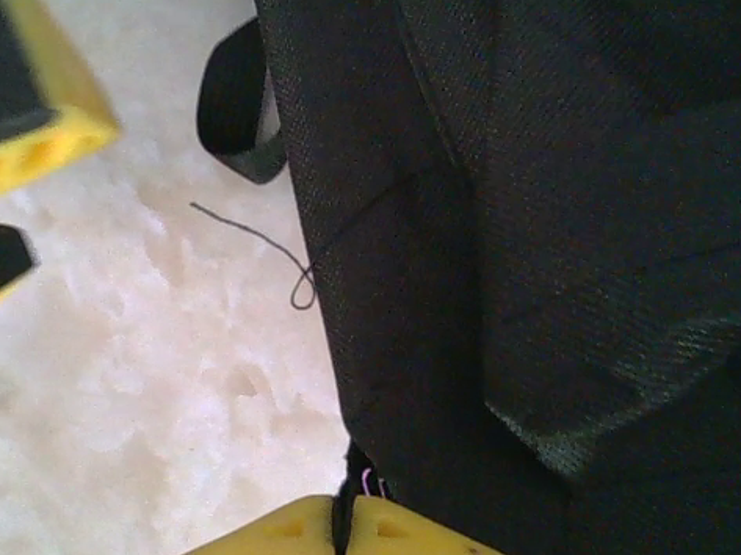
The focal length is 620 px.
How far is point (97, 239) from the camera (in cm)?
27.0
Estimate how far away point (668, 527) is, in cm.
12.8
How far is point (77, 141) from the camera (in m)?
0.11
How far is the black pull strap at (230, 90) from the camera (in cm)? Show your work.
Actual span: about 5.8 cm
Opposite edges: (220, 40), (248, 179)
Apparent span = sqrt((248 - 220)^2 + (179 - 40)^2) = 142 px
Depth = focal length * actual span / apparent span = 620 * 5.8 / 142 = 25.3 cm
